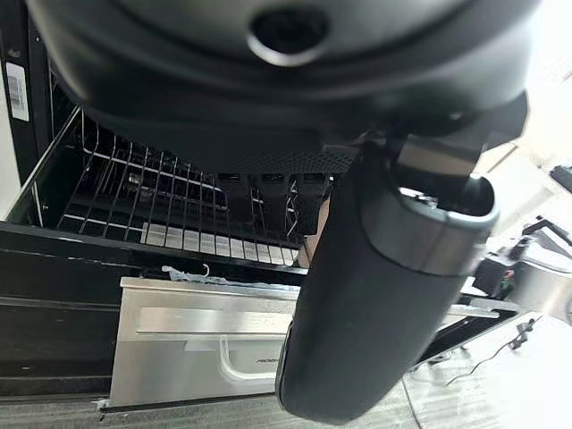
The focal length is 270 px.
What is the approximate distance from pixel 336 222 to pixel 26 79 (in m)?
0.399

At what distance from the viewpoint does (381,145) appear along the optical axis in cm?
6.1

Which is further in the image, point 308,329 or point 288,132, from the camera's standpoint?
point 308,329

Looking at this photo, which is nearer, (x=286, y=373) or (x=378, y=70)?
(x=378, y=70)

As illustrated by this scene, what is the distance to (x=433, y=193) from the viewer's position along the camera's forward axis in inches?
2.52

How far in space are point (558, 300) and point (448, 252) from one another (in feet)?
1.201

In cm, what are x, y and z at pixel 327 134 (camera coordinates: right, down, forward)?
(0.7, -2.0, 6.1)

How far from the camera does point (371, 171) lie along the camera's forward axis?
61mm

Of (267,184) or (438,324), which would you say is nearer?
(438,324)

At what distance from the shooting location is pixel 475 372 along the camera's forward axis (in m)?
1.043

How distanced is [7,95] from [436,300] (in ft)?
1.462

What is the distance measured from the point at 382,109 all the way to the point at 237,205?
10.1 cm

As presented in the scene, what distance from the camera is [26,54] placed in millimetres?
267

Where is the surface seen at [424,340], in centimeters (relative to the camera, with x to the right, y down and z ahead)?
(3.5, 3.2, 7.4)

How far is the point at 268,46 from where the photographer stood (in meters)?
0.045

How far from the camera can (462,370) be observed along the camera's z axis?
1023 millimetres

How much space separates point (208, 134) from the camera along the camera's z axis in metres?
0.062

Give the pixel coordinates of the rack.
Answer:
(162, 201)
